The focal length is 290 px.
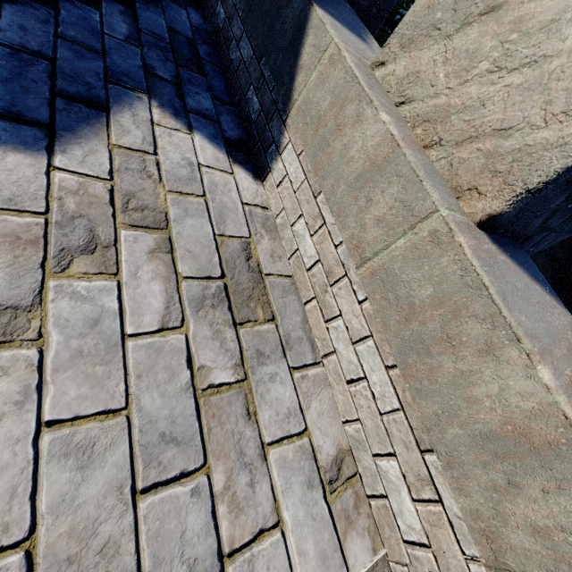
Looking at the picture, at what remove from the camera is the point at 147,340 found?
1334 mm

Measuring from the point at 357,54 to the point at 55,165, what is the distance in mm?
1917

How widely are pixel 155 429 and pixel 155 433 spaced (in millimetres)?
13

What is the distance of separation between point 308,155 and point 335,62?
54 cm

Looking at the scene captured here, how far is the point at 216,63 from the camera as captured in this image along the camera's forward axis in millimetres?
3043

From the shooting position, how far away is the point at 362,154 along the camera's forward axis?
158cm

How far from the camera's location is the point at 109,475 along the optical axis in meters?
1.05

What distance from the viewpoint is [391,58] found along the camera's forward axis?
175cm

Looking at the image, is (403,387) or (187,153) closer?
(403,387)

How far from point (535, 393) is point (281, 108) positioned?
2.30 m

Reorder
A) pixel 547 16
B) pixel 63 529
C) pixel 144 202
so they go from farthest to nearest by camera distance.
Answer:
1. pixel 144 202
2. pixel 547 16
3. pixel 63 529

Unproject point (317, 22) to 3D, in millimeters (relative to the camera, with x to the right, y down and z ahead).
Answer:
(207, -1720, 1869)

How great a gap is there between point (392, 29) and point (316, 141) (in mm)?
9061

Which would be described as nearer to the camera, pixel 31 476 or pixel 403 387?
pixel 31 476

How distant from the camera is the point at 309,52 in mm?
1934

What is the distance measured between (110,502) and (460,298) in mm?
1530

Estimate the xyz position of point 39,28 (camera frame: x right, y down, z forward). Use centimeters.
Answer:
(-166, -173, 192)

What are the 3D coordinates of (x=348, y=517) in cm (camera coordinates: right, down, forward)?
(32, 119, 146)

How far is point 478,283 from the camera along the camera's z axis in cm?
113

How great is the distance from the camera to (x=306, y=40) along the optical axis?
1964 millimetres

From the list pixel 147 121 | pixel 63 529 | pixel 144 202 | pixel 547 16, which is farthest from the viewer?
pixel 147 121

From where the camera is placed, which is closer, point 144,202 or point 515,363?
point 515,363

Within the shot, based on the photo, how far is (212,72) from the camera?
9.32 feet
